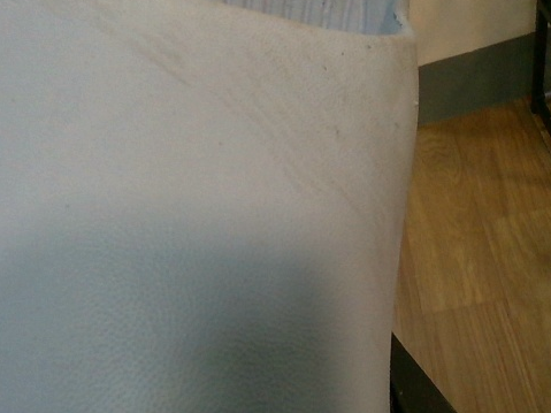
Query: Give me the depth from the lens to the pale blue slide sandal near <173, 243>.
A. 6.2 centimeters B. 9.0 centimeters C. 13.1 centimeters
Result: A.
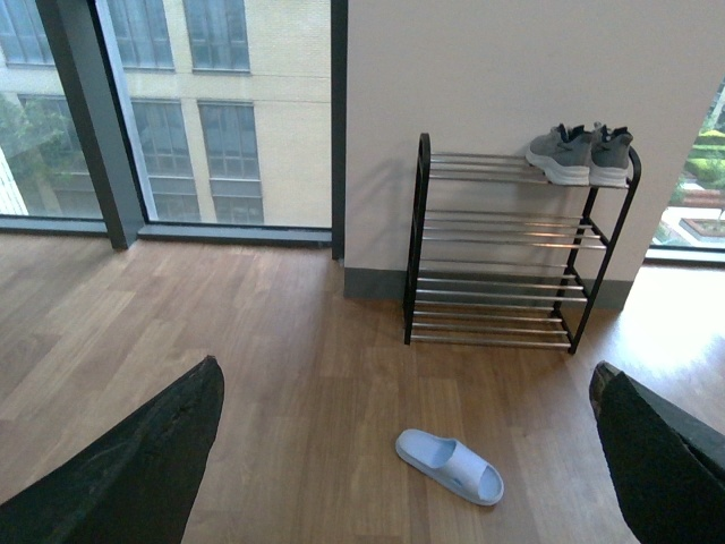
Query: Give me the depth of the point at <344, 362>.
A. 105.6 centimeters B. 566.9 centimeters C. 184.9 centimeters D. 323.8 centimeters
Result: A.
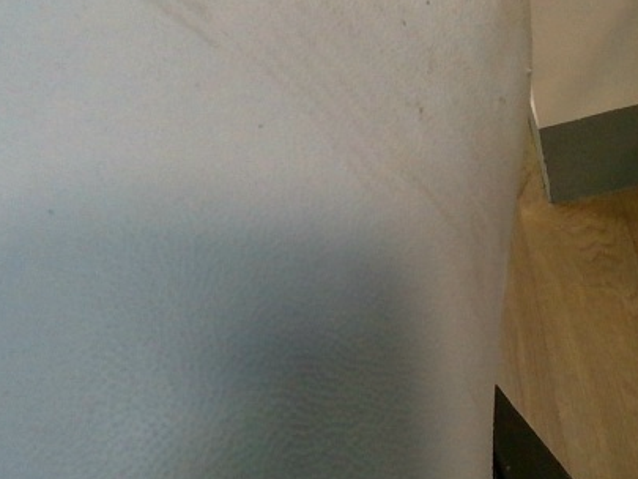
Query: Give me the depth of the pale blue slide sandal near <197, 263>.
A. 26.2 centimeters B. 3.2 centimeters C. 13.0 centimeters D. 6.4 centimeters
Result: D.
